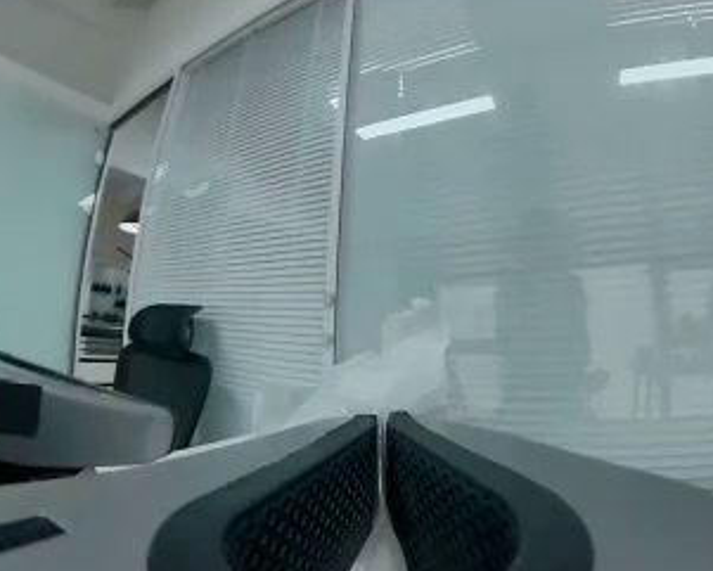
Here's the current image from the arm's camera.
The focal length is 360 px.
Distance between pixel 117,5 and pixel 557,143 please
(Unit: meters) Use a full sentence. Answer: Pixel 557,143 lies at a distance from pixel 117,5 of about 3.095 meters.
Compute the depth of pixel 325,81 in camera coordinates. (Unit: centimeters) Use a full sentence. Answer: From the lens, pixel 325,81 is about 98.5 centimeters away.
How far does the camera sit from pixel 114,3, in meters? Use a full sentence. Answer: The range from the camera to pixel 114,3 is 1.900 meters.
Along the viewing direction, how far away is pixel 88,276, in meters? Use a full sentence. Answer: From the lens, pixel 88,276 is about 1.891 meters away.
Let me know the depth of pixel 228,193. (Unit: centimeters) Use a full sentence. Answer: Pixel 228,193 sits 115.4 centimeters from the camera.
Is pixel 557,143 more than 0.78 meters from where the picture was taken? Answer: no
